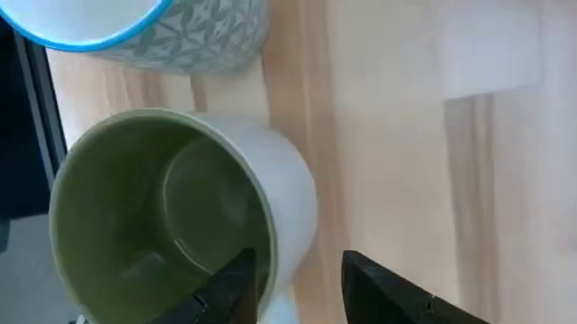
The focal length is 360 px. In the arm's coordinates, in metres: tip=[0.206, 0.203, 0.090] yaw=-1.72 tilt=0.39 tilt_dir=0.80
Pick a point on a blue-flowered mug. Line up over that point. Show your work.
Blue-flowered mug: pixel (169, 35)
Going straight down, the gripper lands at: (338, 215)
Offset right in the picture ≈ -0.042 m
Offset up in the picture ≈ 0.069 m
Picture right, in the arm's axes = (cos(yaw), sin(yaw)) = (cos(-1.72), sin(-1.72)) = (-0.149, -0.989)
Picture up, in the arm's axes = (-sin(yaw), cos(yaw)) = (0.989, -0.149)
Move = offset right · picture right + offset up · picture up = -0.042 · (-0.149, -0.989) + 0.069 · (0.989, -0.149) = (0.074, 0.031) m
New position = tip + move = (0.206, 0.203) + (0.074, 0.031) = (0.280, 0.234) m
Distance to move = √(0.074² + 0.031²) = 0.080 m
Lined up before moving (within 0.02 m)? 0.080 ≥ 0.02, so no
